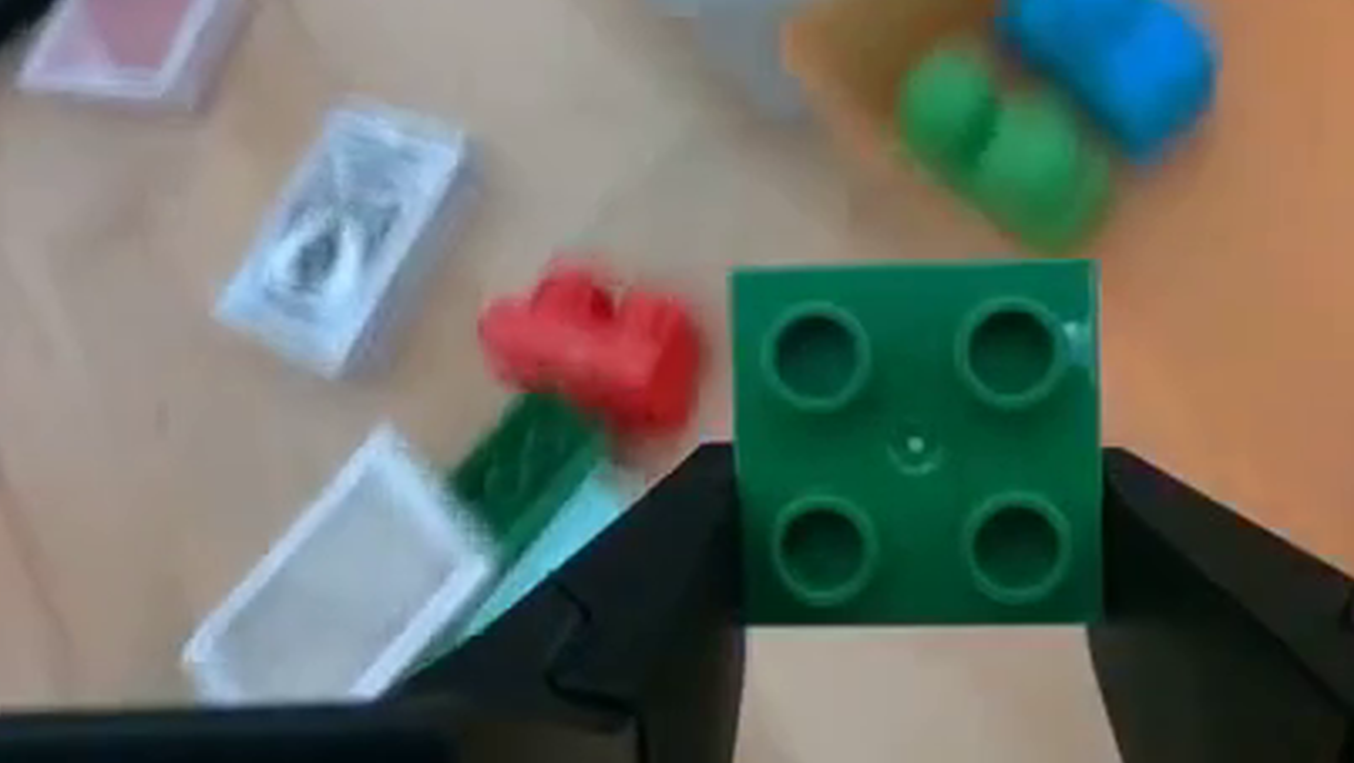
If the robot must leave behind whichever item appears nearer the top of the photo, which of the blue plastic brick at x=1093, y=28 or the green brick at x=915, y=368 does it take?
the green brick

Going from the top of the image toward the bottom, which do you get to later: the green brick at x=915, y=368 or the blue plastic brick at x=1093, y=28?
the green brick

